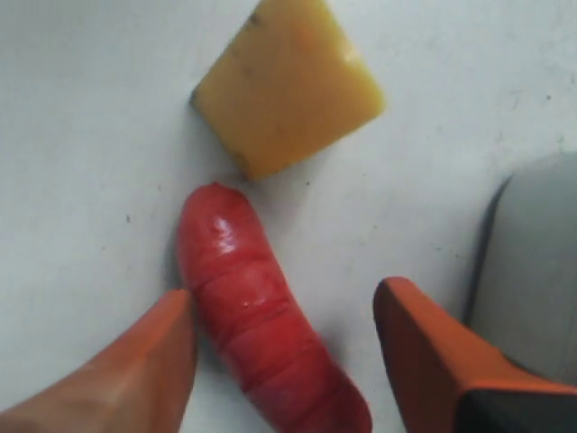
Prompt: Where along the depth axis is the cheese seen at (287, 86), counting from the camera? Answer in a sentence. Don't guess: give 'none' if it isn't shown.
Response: The cheese seen at (287, 86) sits 3.9 in from the camera.

